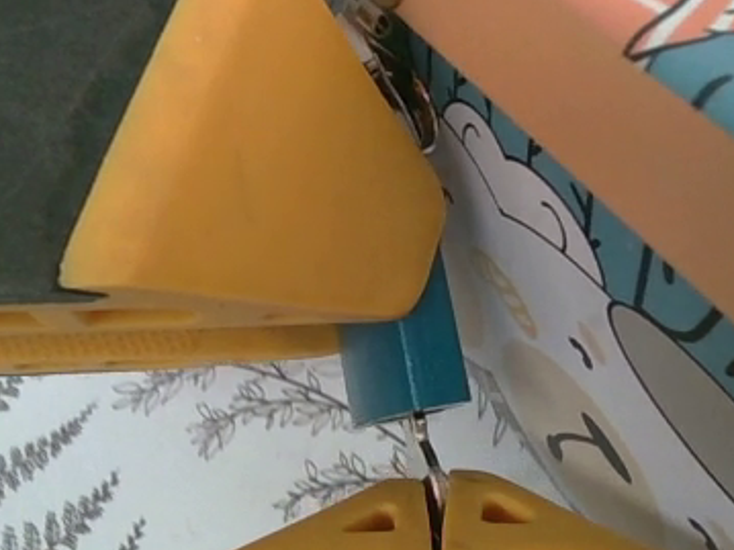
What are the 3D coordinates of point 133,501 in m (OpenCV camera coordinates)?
(-0.044, 0.043, 0.161)

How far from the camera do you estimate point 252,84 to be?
64 mm

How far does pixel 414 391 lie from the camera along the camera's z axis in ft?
0.283

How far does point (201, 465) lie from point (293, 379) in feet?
0.078

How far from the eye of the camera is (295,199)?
6.9 cm

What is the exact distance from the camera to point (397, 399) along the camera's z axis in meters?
0.088

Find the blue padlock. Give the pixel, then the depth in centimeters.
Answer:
[395, 352], 8.7 centimeters

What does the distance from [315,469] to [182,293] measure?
9.7cm

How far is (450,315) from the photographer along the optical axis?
88mm

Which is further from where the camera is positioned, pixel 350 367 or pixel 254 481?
pixel 254 481

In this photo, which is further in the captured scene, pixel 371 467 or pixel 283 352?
pixel 371 467

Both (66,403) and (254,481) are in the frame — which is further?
(66,403)

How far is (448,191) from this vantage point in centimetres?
9.4

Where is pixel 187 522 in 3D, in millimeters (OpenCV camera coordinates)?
(-33, 46, 155)

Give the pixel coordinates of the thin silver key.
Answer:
(430, 459)

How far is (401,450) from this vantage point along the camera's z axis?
5.87 inches

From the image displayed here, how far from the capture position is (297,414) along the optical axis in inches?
6.31

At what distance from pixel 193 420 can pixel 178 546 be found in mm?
25

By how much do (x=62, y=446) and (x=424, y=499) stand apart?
111 mm
